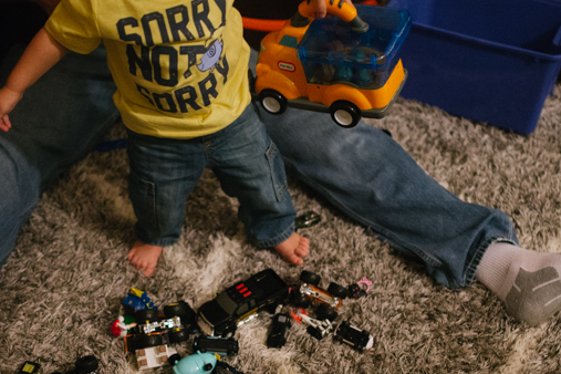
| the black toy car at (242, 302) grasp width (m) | 0.06 |
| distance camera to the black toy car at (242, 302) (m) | 1.31 |
